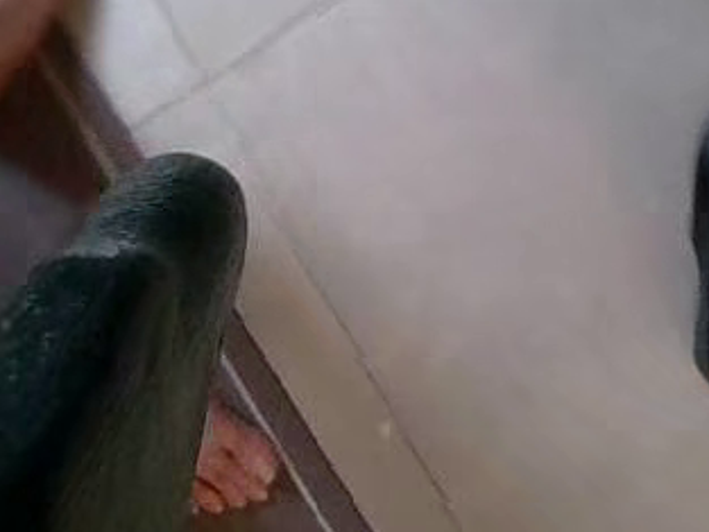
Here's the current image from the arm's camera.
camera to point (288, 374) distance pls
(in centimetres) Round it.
70
